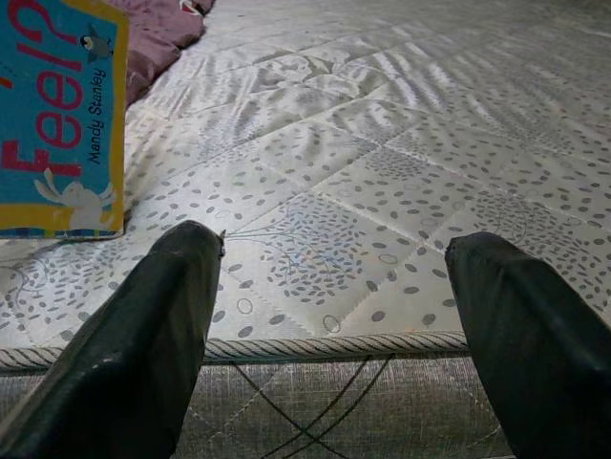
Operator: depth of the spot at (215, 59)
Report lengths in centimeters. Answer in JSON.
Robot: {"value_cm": 59.7}
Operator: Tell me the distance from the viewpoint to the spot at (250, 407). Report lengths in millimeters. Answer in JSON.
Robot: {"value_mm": 193}
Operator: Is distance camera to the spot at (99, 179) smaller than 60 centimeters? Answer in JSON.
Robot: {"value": true}
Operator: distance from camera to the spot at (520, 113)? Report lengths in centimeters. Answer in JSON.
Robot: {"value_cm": 43.5}
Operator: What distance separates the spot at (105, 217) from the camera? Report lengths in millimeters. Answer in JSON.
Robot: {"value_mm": 271}
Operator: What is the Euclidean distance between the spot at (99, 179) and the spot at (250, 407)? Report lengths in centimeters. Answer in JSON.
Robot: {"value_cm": 18.8}
